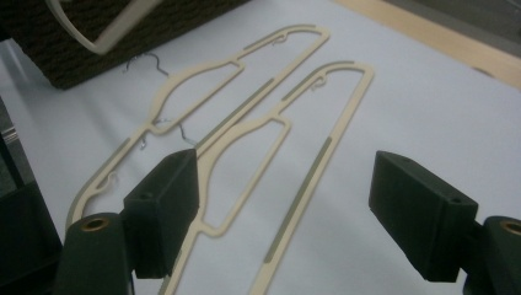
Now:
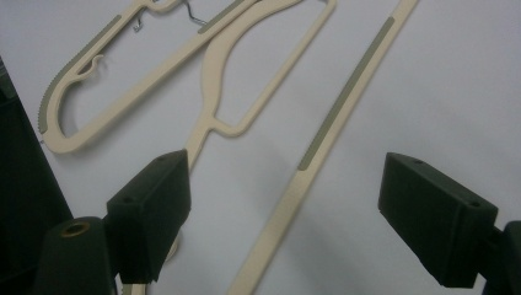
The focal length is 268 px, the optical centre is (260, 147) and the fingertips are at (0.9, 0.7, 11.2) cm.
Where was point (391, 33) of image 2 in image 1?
[330, 148]
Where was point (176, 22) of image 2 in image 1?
[172, 142]
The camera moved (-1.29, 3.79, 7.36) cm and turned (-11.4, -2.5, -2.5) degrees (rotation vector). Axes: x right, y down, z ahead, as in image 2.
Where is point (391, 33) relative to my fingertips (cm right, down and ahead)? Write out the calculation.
Match in image 1: (330, 148)
Lens distortion: small
With the camera's turn undone = (330, 148) rotated by (11.4, 2.5, 2.5) degrees = (345, 97)
Shift in y = 97 - 33 = 64 px
Pixels from centre = 97 - 147 = -50 px
Depth = (focal length × move down - pixels from centre × move ahead) / shift = (268 × 3.79 - (-50) × 7.36) / 64 = (1015.72 - (-368)) / 64 = 1383.72 / 64 = 21.6 cm
Right of the camera = (x - centre x) × depth / focal length = (391 - 260) × 21.6 / 268 = 10.6 cm
Down from the camera = (y - centre y) × depth / focal length = (33 - 147) × 21.6 / 268 = -9.2 cm
From the fingertips = (right, down, depth) - fingertips = (10.6, -9.2, 21.6) - (0.9, 0.7, 11.2) = (9.7, -9.9, 10.4) cm
Between the fingers? no
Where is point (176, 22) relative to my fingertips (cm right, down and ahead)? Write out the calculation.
Match in image 1: (172, 142)
Lens distortion: small
With the camera's turn undone = (172, 142) rotated by (11.4, 2.5, 2.5) degrees = (184, 85)
Shift in y = 85 - 22 = 63 px
Pixels from centre = 85 - 147 = -62 px
Depth = (focal length × move down - pixels from centre × move ahead) / shift = (268 × 3.79 - (-62) × 7.36) / 63 = (1015.72 - (-456.32)) / 63 = 1472.04 / 63 = 23.4 cm
Right of the camera = (x - centre x) × depth / focal length = (176 - 260) × 23.4 / 268 = -7.3 cm
Down from the camera = (y - centre y) × depth / focal length = (22 - 147) × 23.4 / 268 = -10.9 cm
From the fingertips = (right, down, depth) - fingertips = (-7.3, -10.9, 23.4) - (0.9, 0.7, 11.2) = (-8.2, -11.6, 12.2) cm
Between the fingers? no
